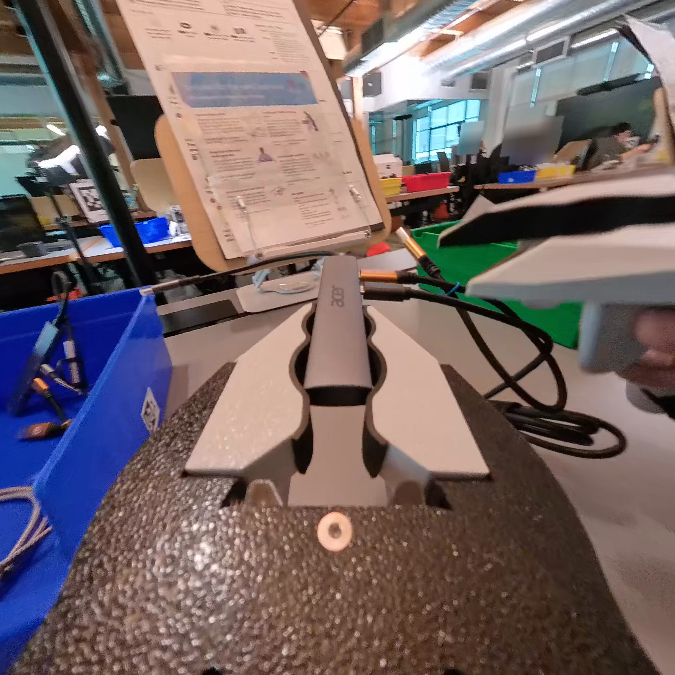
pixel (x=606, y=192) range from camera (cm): 12.0
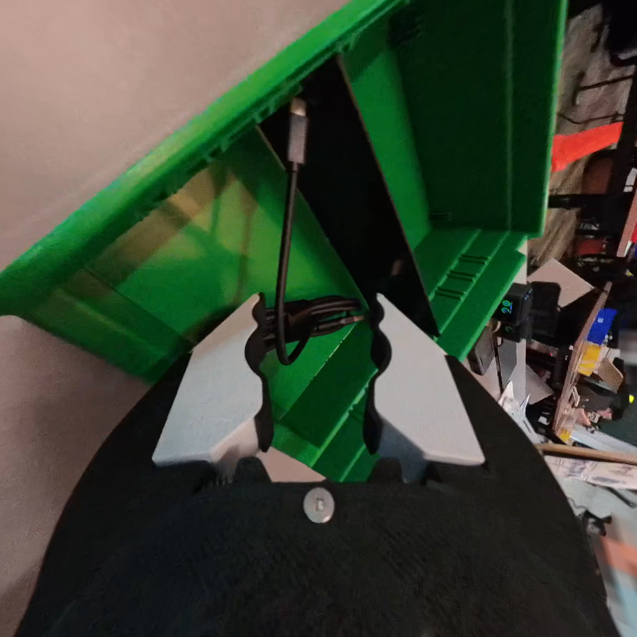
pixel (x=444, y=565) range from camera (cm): 4.3
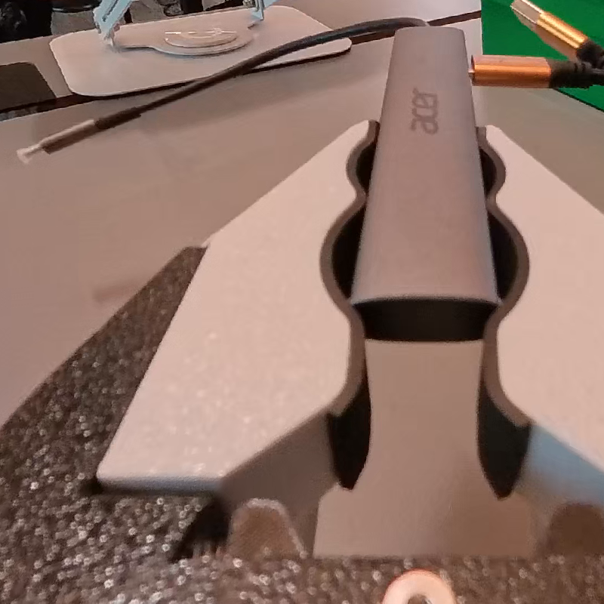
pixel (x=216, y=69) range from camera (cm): 47.7
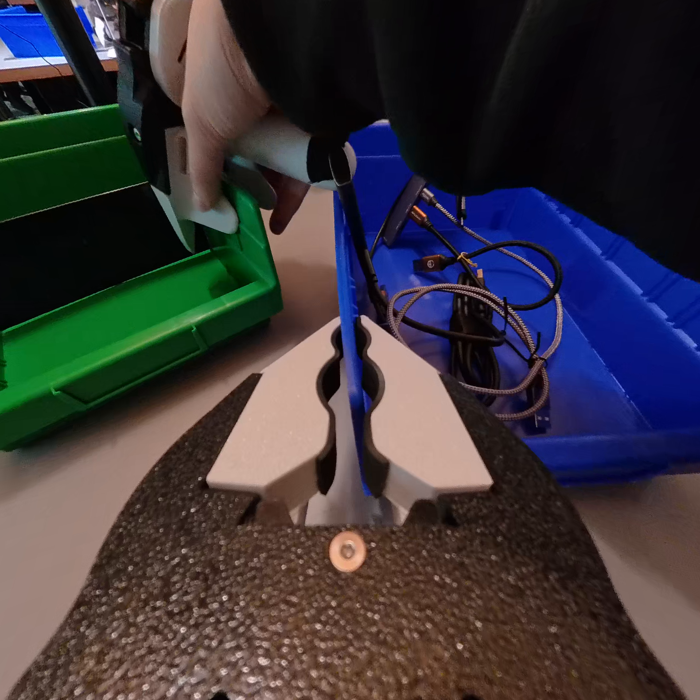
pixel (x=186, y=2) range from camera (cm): 13.5
